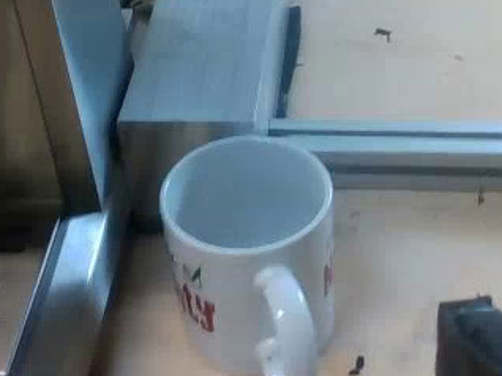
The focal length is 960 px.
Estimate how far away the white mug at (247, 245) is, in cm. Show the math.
Physical size ≈ 12.0 cm
Edges: (247, 136), (247, 375)
Size in pixels = 375 - 136 = 239 px
Distance from the camera = focal length × physical size / size in pixels = 960 × 12.0 / 239 = 48.2 cm
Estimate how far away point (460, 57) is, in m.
0.670
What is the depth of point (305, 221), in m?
0.481
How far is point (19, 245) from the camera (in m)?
0.500
